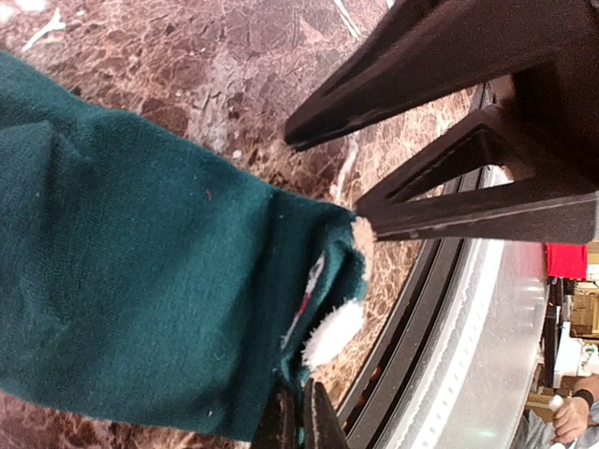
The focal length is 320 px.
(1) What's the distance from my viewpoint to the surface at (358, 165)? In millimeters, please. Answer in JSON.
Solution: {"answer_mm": 143}
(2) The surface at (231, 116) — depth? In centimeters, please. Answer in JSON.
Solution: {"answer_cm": 10.4}
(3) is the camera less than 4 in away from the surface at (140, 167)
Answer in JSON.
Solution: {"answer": true}
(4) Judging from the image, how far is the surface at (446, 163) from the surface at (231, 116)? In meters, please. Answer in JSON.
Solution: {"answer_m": 0.074}
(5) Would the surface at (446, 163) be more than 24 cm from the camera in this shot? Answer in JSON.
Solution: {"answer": false}
